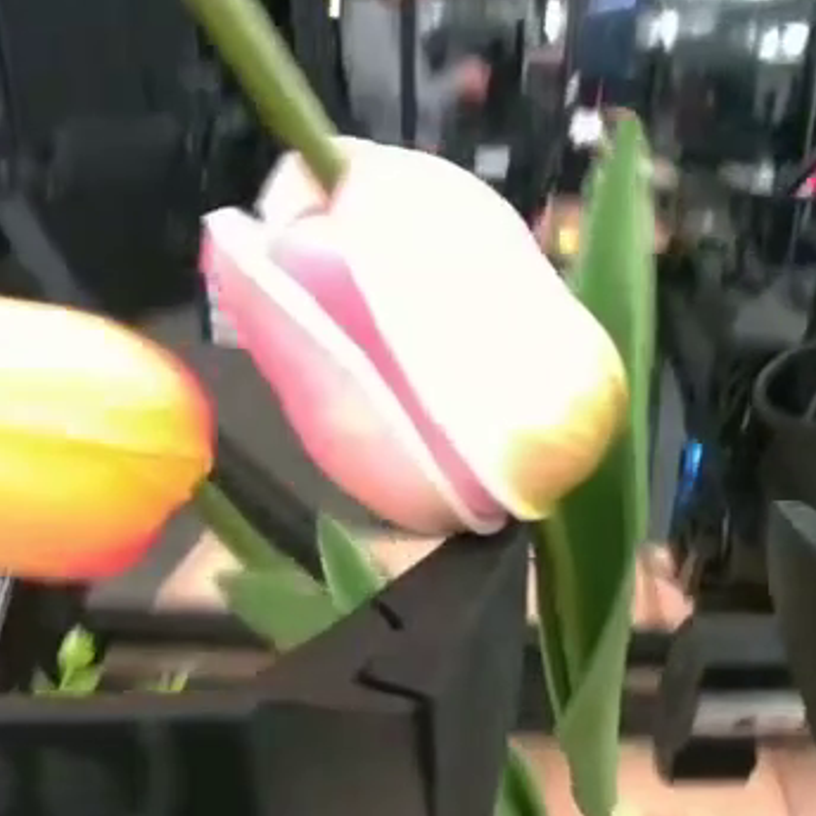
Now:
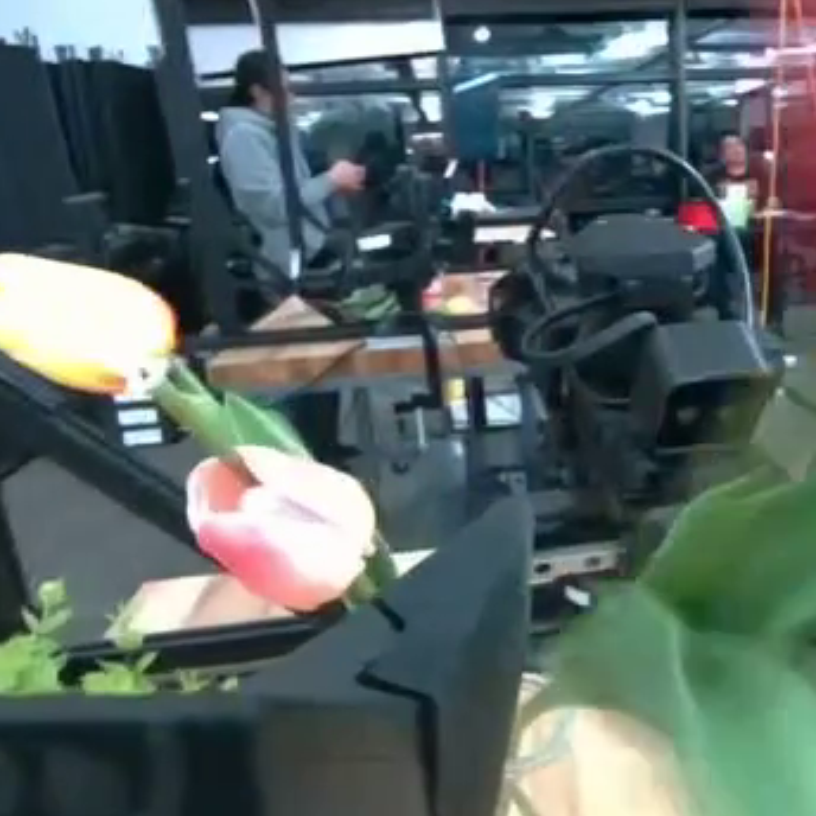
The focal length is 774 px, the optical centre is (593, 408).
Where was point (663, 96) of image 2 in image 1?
[796, 39]
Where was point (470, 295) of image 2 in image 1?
[580, 233]
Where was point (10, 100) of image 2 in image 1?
out of view
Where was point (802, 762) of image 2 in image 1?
moved
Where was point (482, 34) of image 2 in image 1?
out of view
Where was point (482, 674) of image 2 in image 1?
on the gripper
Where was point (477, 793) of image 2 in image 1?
on the gripper
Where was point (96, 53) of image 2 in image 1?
out of view
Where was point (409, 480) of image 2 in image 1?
hidden
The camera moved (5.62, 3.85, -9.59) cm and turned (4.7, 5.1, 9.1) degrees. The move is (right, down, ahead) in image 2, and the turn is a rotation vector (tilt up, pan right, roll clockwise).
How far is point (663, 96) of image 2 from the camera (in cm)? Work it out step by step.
Same point in image 1: (796, 39)
Lens distortion: small
With the camera's turn undone = (796, 39) rotated by (-4.7, -5.1, -9.1) degrees = (666, 99)
Disparity in x = 666 - 663 = 3 px, too small to triangulate
Depth: about 426.0 cm
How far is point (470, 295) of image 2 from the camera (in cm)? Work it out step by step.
Same point in image 1: (580, 233)
Lens distortion: small
With the camera's turn undone = (580, 233) rotated by (-4.7, -5.1, -9.1) degrees = (489, 307)
Disparity in x = 489 - 470 = 19 px
Pixels from centre = 489 - 593 = -104 px
Depth = (focal length * move right - pixels from centre * move ahead) / disparity = (774 * 5.62 - (-104) * (-9.59)) / 19 = (4349.88 - 997.36) / 19 = 3352.52 / 19 = 176.4 cm
